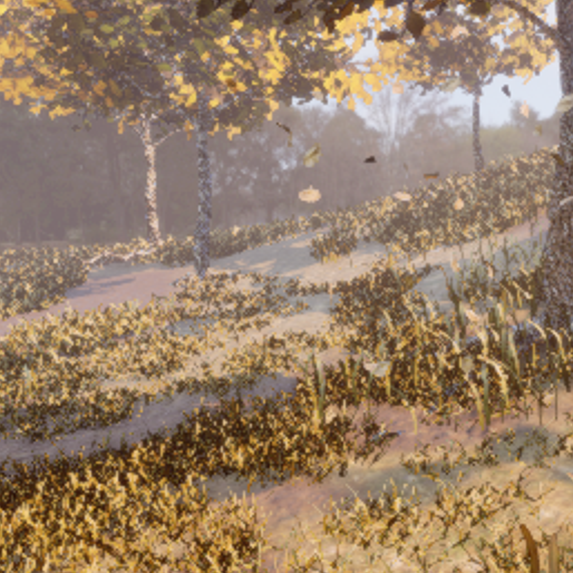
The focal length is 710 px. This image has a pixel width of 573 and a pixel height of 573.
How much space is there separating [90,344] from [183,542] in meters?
15.0

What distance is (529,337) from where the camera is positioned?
13.5m

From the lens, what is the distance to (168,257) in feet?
147

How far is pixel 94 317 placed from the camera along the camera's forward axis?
27336 mm

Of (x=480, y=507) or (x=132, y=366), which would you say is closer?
(x=480, y=507)

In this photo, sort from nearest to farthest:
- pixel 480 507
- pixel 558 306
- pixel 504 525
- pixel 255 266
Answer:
pixel 504 525
pixel 480 507
pixel 558 306
pixel 255 266

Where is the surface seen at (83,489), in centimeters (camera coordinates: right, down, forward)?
(-313, 321, 1095)

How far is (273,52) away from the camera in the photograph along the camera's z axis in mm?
31481

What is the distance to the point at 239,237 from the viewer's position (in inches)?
1840

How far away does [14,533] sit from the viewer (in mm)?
10219

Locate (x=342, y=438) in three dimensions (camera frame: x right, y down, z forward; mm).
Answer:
(857, 2333, 10501)

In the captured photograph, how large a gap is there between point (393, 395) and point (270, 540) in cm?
483

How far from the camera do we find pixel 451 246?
27.7 meters

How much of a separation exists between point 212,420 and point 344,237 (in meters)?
24.9

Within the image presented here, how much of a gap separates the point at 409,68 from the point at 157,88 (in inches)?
538

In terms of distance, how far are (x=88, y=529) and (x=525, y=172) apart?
31901 millimetres

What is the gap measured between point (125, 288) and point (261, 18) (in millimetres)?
14952

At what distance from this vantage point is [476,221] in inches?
1167

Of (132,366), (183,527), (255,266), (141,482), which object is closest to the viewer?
(183,527)

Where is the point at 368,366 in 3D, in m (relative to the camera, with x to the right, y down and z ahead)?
(1.09, 1.09, 9.19)

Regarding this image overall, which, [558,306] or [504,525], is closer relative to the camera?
[504,525]

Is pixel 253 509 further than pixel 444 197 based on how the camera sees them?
No

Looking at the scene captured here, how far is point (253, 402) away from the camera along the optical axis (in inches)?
539
